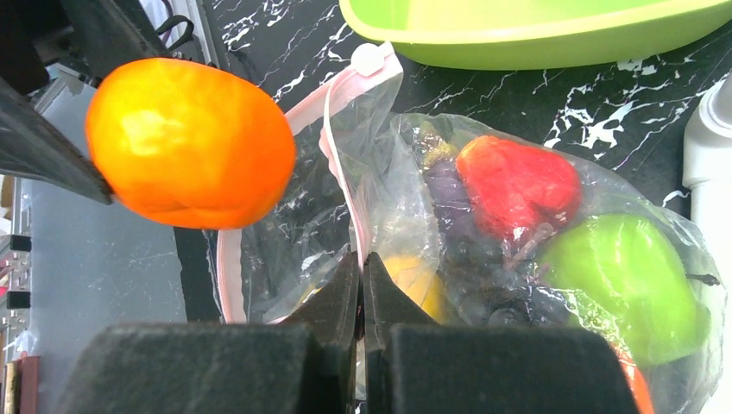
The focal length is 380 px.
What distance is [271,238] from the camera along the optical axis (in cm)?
38.1

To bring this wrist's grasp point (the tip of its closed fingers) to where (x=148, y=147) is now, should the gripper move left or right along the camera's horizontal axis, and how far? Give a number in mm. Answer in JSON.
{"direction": "left", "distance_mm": 74}

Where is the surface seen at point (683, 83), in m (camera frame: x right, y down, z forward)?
(0.200, -0.081, 0.234)

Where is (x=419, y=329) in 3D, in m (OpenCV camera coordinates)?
(0.005, 0.011, 0.034)

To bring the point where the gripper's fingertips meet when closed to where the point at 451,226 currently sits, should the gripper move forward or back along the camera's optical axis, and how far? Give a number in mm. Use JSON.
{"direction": "forward", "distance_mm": 73}

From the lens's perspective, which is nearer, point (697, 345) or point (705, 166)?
point (697, 345)

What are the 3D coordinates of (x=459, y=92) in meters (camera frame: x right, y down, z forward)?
(0.077, -0.098, 0.311)

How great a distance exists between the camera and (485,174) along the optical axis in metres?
0.213

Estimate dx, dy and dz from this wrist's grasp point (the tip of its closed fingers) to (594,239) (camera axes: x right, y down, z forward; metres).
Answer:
(0.110, -0.005, 0.027)

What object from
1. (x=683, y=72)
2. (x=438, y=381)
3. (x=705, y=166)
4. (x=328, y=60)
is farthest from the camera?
(x=328, y=60)

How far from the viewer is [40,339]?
58.1 cm

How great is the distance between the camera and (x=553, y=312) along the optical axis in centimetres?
18.0

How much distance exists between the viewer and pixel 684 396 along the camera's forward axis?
0.181 metres

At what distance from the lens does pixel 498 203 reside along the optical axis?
20.4 centimetres

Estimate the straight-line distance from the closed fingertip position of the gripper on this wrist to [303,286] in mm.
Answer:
215

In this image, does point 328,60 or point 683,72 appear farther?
point 328,60

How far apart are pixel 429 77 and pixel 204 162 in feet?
0.805

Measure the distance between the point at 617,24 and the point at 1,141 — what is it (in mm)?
274

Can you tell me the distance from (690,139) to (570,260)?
0.108 metres

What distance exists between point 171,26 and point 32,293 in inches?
19.89

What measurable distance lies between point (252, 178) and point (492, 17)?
10.33 inches

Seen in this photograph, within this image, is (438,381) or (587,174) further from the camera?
(587,174)

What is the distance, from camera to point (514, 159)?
0.210 meters

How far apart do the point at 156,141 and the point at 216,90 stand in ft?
0.096

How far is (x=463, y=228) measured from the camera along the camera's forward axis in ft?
0.711

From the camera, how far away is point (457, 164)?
0.231m

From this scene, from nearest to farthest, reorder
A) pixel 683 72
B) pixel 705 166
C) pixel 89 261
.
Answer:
pixel 705 166 < pixel 683 72 < pixel 89 261
